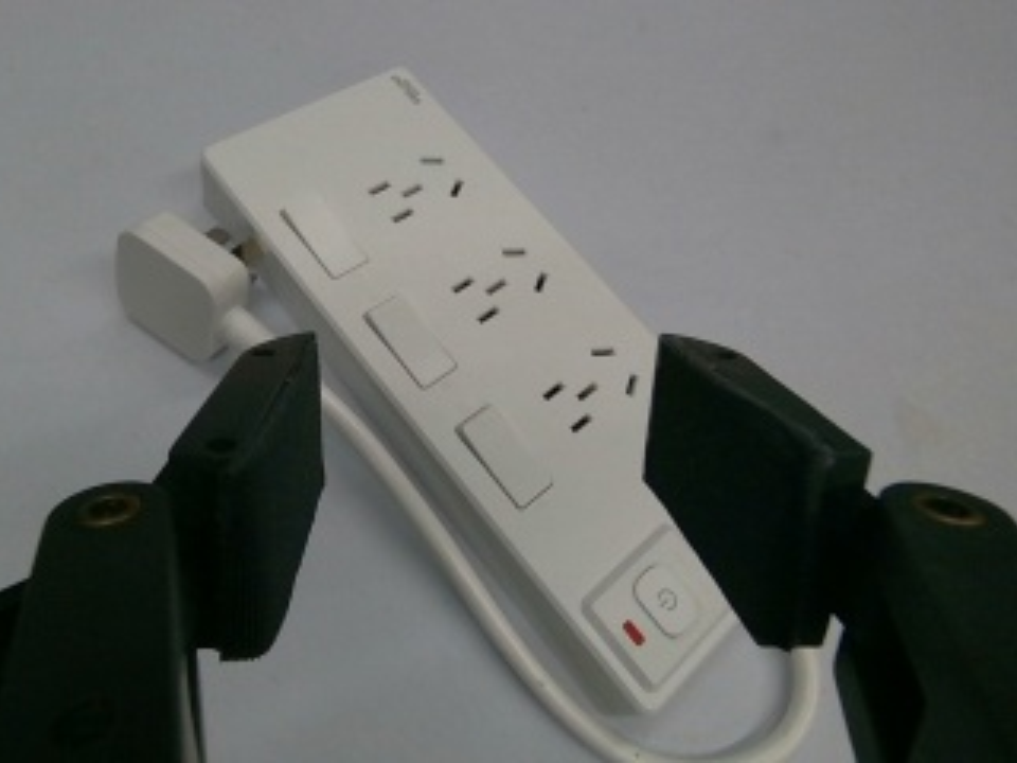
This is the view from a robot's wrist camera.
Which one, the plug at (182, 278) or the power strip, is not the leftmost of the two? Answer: the power strip
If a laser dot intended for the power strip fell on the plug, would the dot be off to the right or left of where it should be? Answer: left
